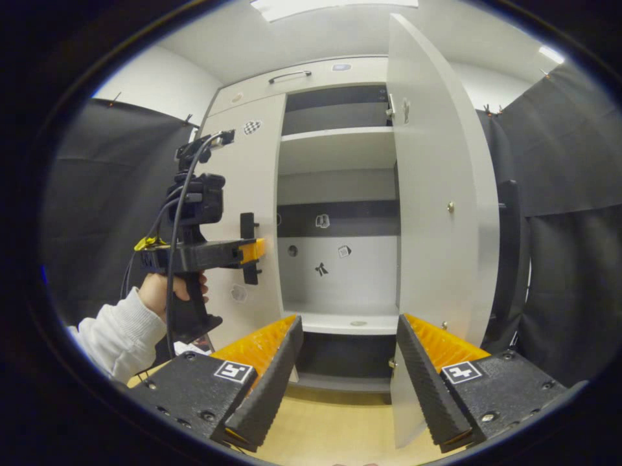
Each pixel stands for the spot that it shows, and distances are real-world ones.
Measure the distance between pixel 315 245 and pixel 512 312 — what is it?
1.10 m

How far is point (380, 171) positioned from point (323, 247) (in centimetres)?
31.3

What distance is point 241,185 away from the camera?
1.358 ft

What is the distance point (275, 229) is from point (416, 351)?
34.9cm

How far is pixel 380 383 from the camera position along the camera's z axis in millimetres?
436

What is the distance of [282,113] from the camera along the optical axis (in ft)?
1.32

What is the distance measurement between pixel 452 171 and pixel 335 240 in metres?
0.52

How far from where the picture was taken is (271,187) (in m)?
0.40

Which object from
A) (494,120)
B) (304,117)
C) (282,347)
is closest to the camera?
(282,347)

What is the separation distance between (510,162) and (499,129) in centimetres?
24.3

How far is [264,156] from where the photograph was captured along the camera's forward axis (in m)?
0.40

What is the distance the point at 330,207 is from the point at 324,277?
0.810 ft

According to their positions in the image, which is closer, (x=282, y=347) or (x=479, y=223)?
(x=479, y=223)

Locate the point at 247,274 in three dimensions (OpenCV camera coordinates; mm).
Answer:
(-123, 86, 374)

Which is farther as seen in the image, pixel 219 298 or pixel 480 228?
pixel 219 298

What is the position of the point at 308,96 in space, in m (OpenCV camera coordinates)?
(-0.027, -0.388, 0.418)

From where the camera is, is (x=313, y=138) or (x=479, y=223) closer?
(x=479, y=223)

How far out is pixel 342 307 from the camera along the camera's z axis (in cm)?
58.8

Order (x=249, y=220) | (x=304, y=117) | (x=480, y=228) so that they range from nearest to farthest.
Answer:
(x=480, y=228) → (x=249, y=220) → (x=304, y=117)

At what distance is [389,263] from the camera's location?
22.35 inches

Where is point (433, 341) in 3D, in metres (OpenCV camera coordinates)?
(0.067, 0.072, 0.089)

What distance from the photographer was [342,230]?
24.12 inches

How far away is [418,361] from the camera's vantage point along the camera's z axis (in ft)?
0.25
